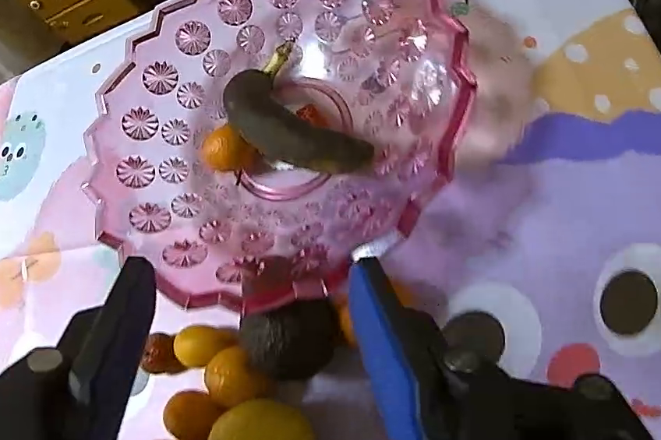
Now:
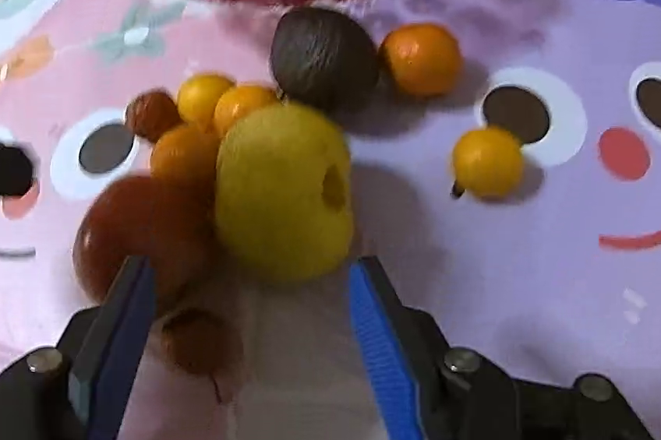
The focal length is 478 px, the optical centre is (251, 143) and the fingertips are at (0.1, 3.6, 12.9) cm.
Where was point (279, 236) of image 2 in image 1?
out of view
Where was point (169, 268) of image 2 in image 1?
out of view
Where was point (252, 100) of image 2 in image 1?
[232, 375]
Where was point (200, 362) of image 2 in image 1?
out of view
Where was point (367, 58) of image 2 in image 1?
[320, 345]
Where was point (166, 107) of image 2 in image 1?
[168, 350]
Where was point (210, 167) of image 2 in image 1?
out of view
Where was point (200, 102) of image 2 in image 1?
[194, 353]
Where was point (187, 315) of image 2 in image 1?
out of view
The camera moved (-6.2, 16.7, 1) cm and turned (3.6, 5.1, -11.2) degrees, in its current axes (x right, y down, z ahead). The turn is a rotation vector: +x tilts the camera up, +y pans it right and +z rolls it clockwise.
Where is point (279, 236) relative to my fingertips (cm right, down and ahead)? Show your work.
Match in image 1: out of view, so can't triangulate
Depth by eye ~ 17.2 cm
Right of the camera = (x - centre x) * depth / focal length = (279 - 251) * 17.2 / 478 = 1.0 cm
Down from the camera = (y - centre y) * depth / focal length = (236 - 143) * 17.2 / 478 = 3.3 cm
From the fingertips = (right, down, depth) - fingertips = (1.0, 3.3, 17.2) - (0.1, 3.6, 12.9) = (0.9, -0.3, 4.3) cm
Would closing now pinch that exact spot? no
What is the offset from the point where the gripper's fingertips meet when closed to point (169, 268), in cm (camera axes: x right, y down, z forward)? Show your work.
Match in image 1: out of view, so can't triangulate
Depth by eye ~ 18.5 cm
Right of the camera ~ -3.3 cm
Down from the camera ~ 5.0 cm
From the fingertips = (right, down, depth) - fingertips = (-3.3, 5.0, 18.5) - (0.1, 3.6, 12.9) = (-3.4, 1.4, 5.6) cm
Would closing now pinch that exact spot? no
